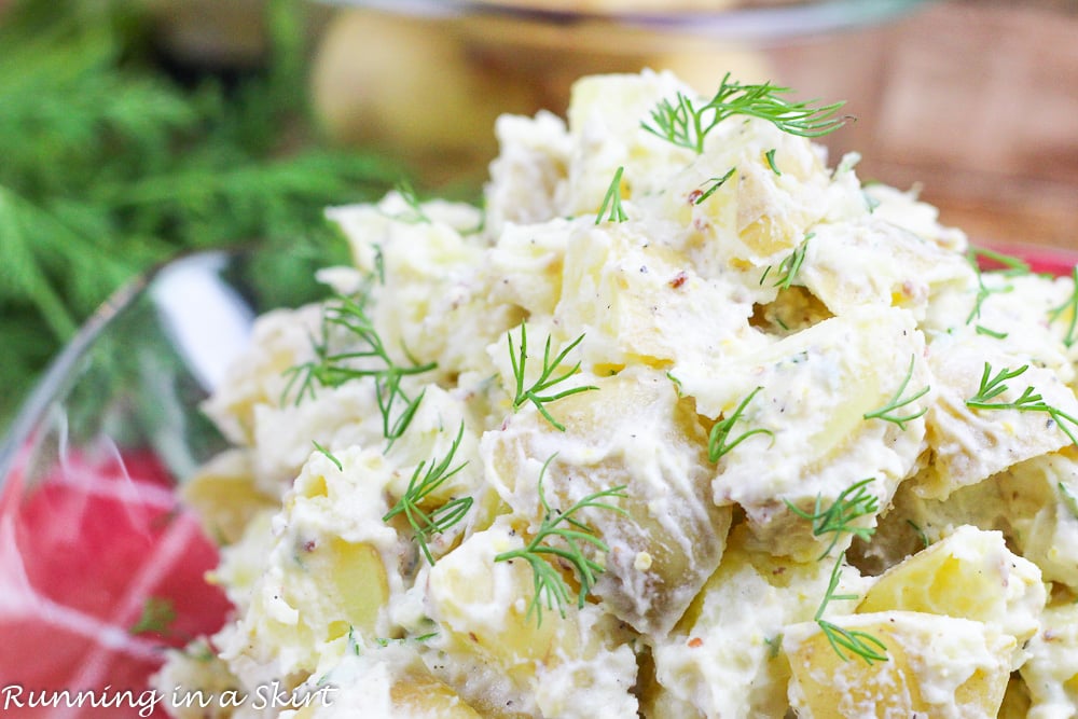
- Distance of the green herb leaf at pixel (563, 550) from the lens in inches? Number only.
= 9.1
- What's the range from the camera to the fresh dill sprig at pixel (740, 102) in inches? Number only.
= 10.1
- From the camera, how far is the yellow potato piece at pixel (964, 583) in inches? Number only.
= 8.9
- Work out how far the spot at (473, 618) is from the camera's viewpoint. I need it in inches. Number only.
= 9.0
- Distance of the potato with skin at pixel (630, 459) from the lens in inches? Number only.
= 9.1
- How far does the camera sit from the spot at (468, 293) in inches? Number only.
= 10.4
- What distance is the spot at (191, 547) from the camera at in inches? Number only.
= 12.0
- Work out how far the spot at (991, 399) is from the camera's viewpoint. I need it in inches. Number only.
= 9.4
